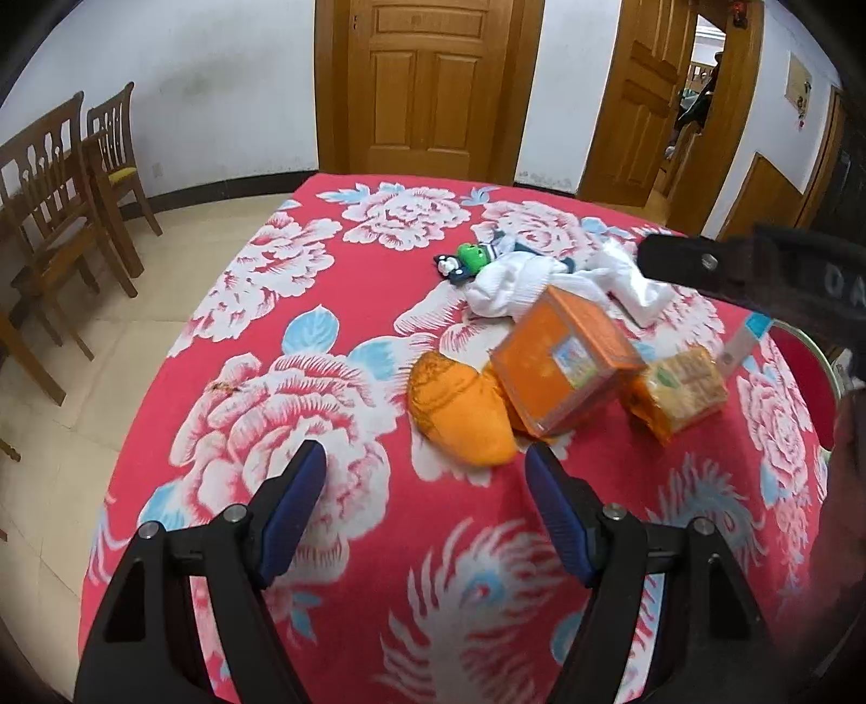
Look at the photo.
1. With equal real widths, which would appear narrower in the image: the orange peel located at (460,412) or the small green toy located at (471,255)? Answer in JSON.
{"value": "the small green toy"}
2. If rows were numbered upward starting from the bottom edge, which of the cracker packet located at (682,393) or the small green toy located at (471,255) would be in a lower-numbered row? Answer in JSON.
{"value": "the cracker packet"}
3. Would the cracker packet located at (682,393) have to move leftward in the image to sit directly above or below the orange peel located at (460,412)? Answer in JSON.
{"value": "yes"}
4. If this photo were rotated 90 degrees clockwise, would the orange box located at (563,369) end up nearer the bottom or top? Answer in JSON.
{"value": "bottom"}
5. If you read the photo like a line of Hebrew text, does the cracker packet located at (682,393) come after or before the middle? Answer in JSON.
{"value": "before"}
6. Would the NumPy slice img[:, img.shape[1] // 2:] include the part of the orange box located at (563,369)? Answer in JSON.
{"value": "yes"}
